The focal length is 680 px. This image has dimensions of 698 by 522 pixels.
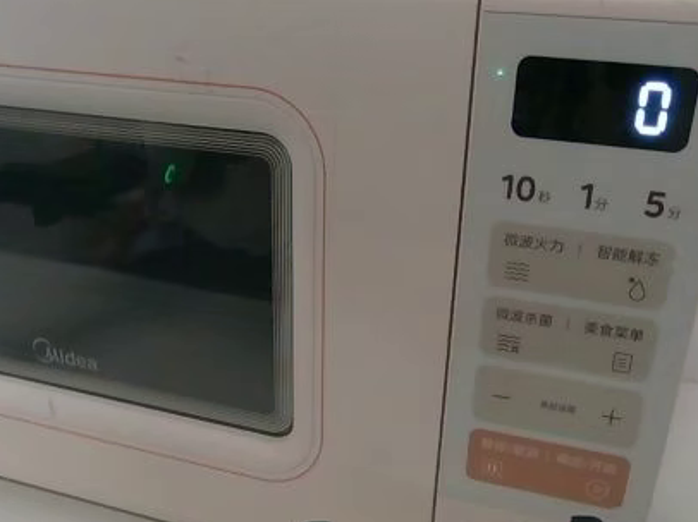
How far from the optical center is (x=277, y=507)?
0.973ft

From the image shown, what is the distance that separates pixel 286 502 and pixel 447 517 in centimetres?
7.4

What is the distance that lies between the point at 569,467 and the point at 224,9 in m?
0.200

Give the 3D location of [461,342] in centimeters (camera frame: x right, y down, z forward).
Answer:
(4.0, 2.9, 23.8)

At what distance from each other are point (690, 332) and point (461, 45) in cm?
11.7

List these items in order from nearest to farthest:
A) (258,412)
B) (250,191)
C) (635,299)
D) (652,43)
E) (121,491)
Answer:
(652,43), (635,299), (250,191), (258,412), (121,491)

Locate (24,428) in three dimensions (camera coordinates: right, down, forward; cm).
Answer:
(-15.9, 8.3, 34.5)

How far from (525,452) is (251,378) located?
116 mm

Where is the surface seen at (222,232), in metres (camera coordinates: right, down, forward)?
(-0.048, -0.010, 0.269)

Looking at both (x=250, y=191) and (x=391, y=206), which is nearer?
(x=391, y=206)

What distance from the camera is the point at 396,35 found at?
218 millimetres

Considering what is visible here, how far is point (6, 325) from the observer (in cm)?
33.2

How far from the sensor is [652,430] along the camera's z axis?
222 millimetres

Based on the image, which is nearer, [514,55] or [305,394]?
[514,55]

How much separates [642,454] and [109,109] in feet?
0.761

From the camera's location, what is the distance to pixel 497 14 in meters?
0.204

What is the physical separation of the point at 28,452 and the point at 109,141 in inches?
6.91

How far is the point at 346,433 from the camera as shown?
27.0cm

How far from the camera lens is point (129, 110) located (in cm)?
26.4

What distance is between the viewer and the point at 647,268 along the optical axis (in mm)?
208

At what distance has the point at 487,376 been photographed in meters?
0.238

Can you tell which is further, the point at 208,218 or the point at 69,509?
the point at 69,509

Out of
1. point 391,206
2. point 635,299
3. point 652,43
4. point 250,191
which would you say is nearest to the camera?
point 652,43
